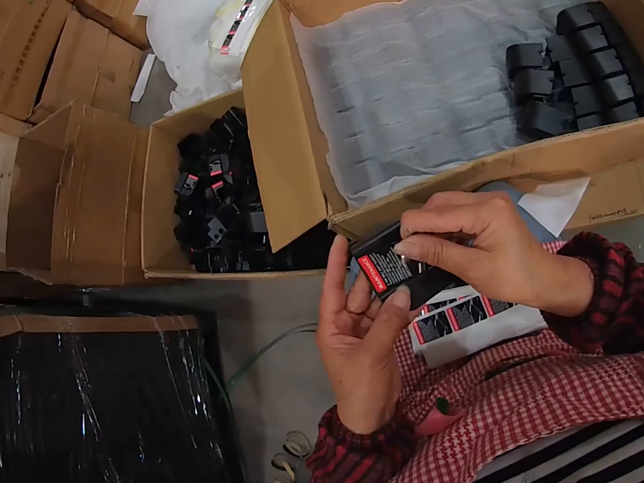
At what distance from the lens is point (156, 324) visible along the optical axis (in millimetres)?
856

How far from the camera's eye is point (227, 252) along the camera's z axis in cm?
86.4

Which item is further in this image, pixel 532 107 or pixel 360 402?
pixel 532 107

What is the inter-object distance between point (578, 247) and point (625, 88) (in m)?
0.423

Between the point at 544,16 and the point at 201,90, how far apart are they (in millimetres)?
1040

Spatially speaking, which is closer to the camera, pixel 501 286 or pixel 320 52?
pixel 501 286

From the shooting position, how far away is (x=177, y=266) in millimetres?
1070

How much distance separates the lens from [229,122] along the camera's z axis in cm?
96.7

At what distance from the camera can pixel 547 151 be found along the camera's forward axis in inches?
15.52

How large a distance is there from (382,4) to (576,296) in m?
0.705

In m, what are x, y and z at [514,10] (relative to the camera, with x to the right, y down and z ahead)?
(0.395, -0.478, 0.525)

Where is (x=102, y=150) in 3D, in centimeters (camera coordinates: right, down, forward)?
(-64.6, -24.6, 84.4)

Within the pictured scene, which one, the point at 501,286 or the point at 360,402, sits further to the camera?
the point at 360,402

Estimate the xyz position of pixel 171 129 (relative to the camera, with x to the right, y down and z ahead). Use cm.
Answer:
(-47.9, -33.7, 98.0)

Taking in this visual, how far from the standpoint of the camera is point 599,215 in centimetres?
52.9

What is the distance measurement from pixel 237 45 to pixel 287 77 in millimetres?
407

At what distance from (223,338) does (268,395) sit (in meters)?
0.237

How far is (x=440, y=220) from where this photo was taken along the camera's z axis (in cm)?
23.5

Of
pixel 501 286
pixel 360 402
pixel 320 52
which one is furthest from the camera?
pixel 320 52

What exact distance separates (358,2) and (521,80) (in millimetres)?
384

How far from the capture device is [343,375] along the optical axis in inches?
10.01

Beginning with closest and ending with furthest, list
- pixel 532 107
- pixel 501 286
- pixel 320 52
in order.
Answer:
1. pixel 501 286
2. pixel 532 107
3. pixel 320 52

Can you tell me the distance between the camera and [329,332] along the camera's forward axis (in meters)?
0.269
